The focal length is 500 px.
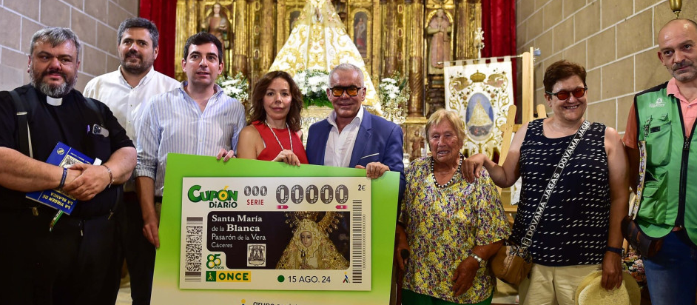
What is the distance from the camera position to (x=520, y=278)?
2.07 meters

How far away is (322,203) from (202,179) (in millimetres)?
506

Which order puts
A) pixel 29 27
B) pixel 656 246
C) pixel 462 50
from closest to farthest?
pixel 656 246 → pixel 29 27 → pixel 462 50

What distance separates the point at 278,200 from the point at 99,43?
5.60m

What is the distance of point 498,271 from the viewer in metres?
2.06

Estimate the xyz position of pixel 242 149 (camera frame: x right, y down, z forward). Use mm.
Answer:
(-474, -12, 2236)

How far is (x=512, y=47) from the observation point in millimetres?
7728

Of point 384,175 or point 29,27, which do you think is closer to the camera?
point 384,175

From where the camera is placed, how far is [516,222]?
223 cm

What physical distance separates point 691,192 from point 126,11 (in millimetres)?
7453

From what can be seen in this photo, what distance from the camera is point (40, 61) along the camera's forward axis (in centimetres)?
201

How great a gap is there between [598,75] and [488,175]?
3.72m

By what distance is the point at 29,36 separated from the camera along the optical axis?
5028 millimetres

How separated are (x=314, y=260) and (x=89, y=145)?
105cm

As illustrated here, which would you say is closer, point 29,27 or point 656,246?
point 656,246

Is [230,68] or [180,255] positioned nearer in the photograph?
[180,255]

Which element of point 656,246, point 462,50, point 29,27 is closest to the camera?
point 656,246

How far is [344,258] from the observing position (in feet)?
6.62

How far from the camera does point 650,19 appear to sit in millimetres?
4242

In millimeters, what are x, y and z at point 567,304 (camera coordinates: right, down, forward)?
(919, 639, 2078)

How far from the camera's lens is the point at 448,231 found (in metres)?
2.08

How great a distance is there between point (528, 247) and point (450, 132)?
1.96ft

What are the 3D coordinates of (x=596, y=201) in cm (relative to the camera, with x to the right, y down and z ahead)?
(102, 20, 204)
